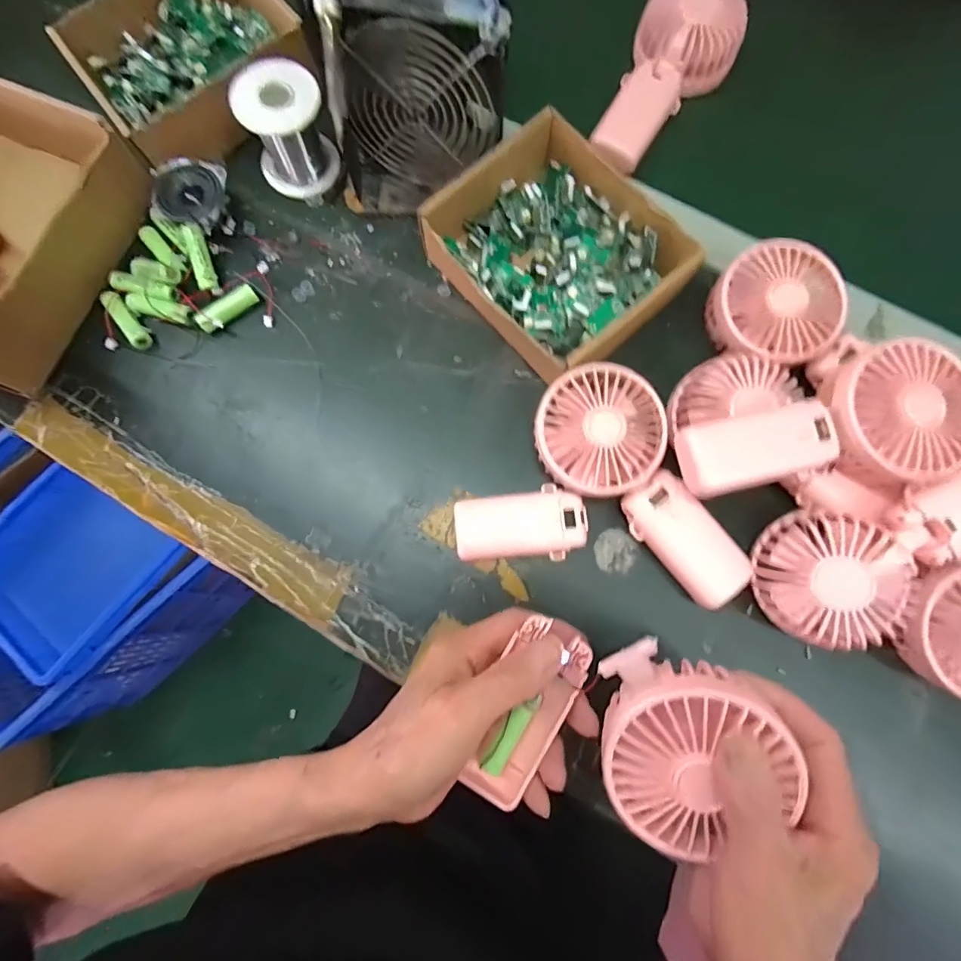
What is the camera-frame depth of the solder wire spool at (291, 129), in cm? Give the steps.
Opposite edges: (250, 63), (321, 201)
Physical size parallel to the image plane ≈ 12.5 cm
Apparent size = sqrt((321 - 250)^2 + (201 - 63)^2) = 155 px
Focal length ≈ 480 px
Depth = focal length * physical size / apparent size = 480 * 12.5 / 155 = 38.7 cm
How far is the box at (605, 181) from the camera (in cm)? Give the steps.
Opposite edges: (478, 162), (639, 330)
Physical size parallel to the image plane ≈ 18.1 cm
Apparent size = sqrt((639 - 478)^2 + (330 - 162)^2) = 233 px
Depth = focal length * physical size / apparent size = 480 * 18.1 / 233 = 37.3 cm
